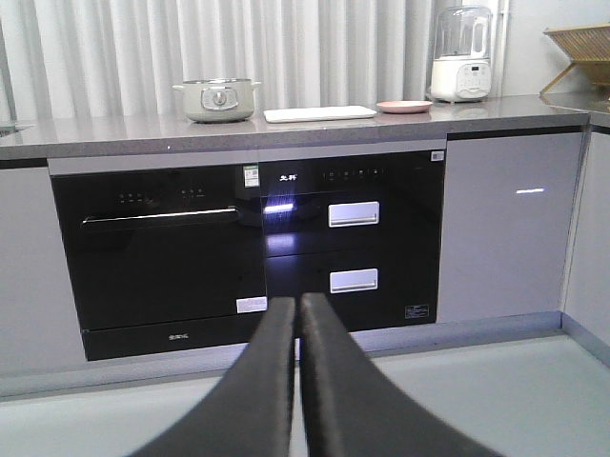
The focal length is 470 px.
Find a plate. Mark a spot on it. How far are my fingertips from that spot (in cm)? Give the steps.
Where the fingertips would meet: at (295, 325), depth ~ 12.0 cm
Plate: at (403, 107), depth ~ 159.7 cm
Forward = object depth - fingertip depth = 159.7 - 12.0 = 147.7 cm
Right of the fingertips ~ 36.8 cm
Down from the fingertips ~ -37.3 cm
Distance = sqrt(forward**2 + right**2 + down**2) = sqrt(147.7**2 + 36.8**2 + (-37.3)**2) = 156.7 cm
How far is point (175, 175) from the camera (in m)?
1.36
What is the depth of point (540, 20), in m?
1.98
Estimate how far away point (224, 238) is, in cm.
144.1
